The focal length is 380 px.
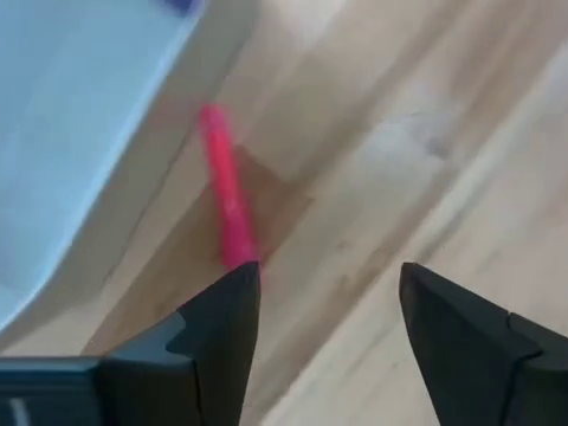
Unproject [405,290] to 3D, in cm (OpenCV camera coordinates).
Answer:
(3.3, 2.1, 10.2)

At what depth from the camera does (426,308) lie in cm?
8.7

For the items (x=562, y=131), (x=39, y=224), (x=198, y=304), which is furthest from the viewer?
(x=39, y=224)

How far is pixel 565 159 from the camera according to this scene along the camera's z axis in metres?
0.162

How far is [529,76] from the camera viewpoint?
0.536 ft

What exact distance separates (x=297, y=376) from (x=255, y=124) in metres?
0.117

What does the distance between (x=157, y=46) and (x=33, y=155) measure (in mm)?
77

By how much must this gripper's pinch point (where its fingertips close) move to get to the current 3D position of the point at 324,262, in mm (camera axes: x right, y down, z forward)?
(3, 2, 64)

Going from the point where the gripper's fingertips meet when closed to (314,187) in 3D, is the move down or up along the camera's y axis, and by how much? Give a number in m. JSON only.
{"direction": "up", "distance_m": 0.031}

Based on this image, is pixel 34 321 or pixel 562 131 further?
pixel 34 321

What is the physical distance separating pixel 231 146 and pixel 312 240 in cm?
5.7

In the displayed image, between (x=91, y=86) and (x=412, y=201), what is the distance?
6.12 inches

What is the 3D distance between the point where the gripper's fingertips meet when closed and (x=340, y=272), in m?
0.065

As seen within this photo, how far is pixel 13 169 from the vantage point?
0.603 feet

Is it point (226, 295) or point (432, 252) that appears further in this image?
point (432, 252)

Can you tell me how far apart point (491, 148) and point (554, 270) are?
0.200 ft

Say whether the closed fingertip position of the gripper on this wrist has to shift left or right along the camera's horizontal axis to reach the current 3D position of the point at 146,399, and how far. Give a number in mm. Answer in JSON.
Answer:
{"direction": "left", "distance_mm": 30}

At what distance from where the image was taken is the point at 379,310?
171mm

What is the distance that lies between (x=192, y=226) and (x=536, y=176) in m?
0.156

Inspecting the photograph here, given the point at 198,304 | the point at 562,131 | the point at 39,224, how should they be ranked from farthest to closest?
the point at 39,224, the point at 562,131, the point at 198,304

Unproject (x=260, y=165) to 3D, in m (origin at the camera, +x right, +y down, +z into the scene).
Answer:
(-0.010, -0.022, 0.176)

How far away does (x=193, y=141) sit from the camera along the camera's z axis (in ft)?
0.586

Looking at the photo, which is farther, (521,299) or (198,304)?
(521,299)

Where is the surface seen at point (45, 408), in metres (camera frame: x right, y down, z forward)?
(-0.022, 0.018, 0.036)

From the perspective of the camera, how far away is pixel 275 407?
6.92 inches

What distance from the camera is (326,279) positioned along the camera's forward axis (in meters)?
0.173

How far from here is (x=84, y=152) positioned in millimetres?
181
